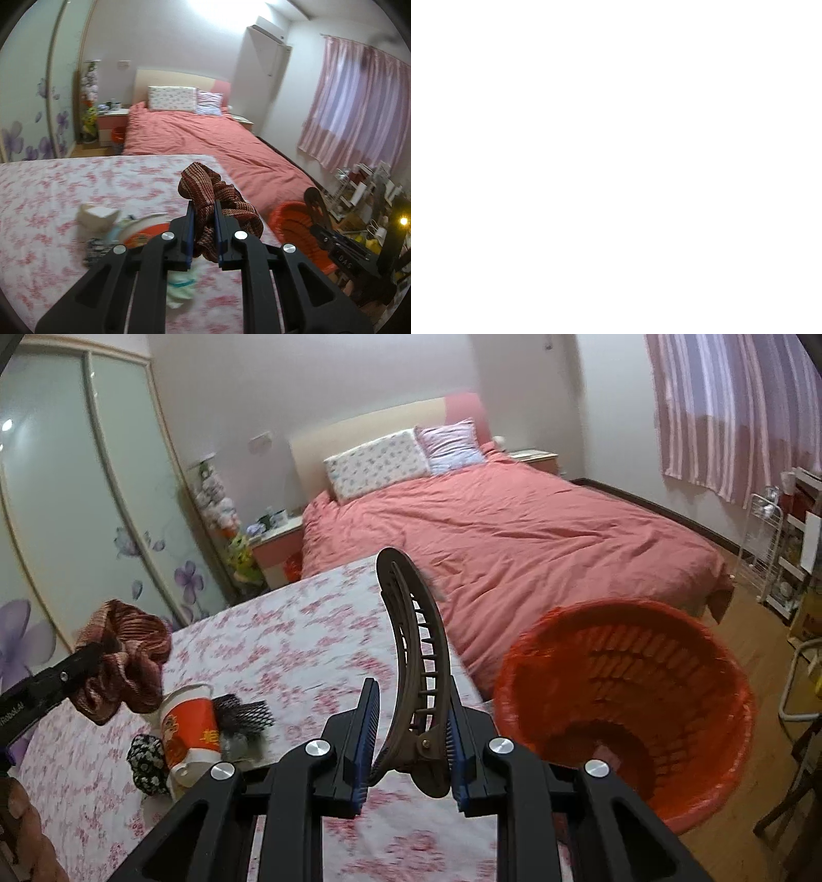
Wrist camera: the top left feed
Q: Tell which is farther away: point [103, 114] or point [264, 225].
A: Point [103, 114]
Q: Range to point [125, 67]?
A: 160.4 cm
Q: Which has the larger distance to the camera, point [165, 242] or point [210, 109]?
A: Point [210, 109]
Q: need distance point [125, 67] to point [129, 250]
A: 231.7 cm
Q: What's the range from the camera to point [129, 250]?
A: 6.3 cm
